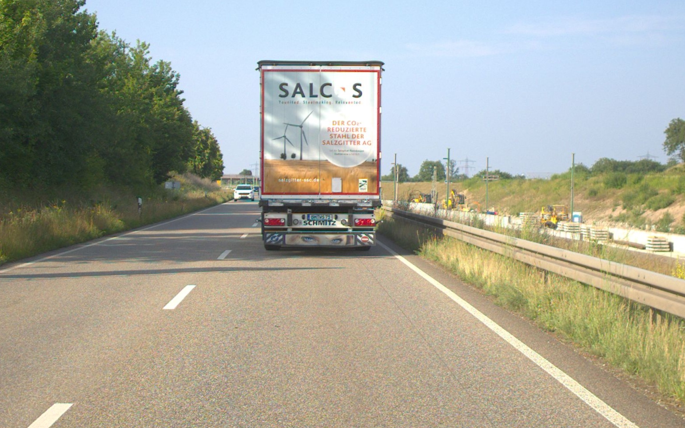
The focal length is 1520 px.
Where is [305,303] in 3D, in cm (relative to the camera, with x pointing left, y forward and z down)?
(47, 1933, 113)

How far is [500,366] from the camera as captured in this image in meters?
12.9

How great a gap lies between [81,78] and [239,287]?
122 ft

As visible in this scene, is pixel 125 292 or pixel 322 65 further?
pixel 322 65

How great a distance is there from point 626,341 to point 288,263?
51.2 feet

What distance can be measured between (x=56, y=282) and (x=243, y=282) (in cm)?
286

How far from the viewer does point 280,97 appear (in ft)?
101

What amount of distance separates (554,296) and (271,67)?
47.1 feet

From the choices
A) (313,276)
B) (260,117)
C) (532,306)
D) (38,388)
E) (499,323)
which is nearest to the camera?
(38,388)

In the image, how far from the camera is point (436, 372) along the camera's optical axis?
12476 mm

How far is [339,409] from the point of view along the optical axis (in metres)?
10.4

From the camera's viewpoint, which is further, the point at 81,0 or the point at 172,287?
the point at 81,0

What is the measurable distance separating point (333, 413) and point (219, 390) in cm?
135

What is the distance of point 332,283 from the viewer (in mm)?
22946

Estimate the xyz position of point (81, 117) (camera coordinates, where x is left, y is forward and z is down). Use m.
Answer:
(9.79, 57.03, -3.59)

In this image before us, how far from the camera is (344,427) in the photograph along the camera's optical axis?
31.6ft

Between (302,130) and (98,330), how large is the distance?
50.5ft

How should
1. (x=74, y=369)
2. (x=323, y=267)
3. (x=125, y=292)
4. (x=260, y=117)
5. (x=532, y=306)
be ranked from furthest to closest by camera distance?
(x=260, y=117) → (x=323, y=267) → (x=125, y=292) → (x=532, y=306) → (x=74, y=369)

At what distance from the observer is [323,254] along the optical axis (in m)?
31.6

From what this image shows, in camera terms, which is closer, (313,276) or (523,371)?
(523,371)

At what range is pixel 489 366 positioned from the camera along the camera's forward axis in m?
12.9

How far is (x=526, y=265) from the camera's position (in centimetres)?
2156

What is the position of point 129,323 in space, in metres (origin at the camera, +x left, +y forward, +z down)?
(2.30, 16.40, 1.17)
